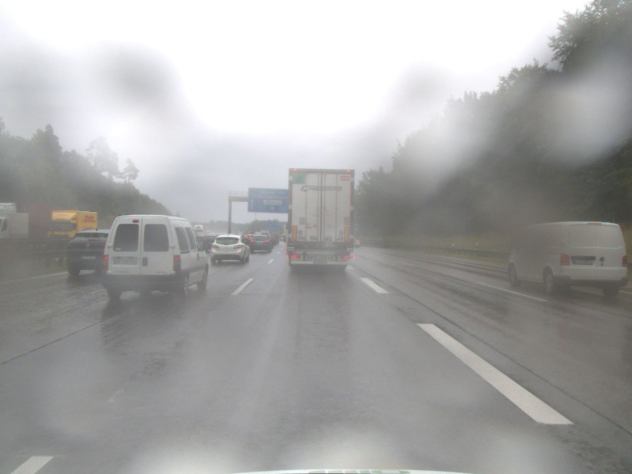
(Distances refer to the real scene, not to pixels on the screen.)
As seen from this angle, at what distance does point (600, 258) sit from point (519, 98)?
2044 inches

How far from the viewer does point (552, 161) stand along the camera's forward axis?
54207mm

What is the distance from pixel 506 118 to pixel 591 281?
52021mm

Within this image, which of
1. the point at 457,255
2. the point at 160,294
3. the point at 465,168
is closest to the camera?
the point at 160,294

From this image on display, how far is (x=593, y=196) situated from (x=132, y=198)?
154 feet

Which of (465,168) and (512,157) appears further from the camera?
(465,168)

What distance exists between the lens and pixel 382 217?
81.8 ft

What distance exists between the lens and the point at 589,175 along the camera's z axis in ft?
167

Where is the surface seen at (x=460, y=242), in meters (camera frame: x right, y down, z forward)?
(14.95, 0.58, 65.59)

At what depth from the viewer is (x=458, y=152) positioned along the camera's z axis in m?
79.2

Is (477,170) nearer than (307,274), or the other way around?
(307,274)

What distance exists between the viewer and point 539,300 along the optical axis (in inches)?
721

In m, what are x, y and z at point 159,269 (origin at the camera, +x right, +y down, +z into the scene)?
(-3.39, 0.69, 13.91)

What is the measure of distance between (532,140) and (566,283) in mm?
47515

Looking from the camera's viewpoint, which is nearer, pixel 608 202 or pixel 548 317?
pixel 548 317

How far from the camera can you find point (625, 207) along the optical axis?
182 feet

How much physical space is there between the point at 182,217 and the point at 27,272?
12734 millimetres

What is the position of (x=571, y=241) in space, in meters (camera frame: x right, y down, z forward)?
(6.57, 0.12, 16.30)

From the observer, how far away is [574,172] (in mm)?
54723

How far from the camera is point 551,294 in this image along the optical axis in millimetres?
17039

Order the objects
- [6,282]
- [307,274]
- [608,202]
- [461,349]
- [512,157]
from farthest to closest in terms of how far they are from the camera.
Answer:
[512,157] → [608,202] → [307,274] → [6,282] → [461,349]

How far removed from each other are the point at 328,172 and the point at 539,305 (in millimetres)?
11080

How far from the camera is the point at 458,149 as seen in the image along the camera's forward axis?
77.9 meters
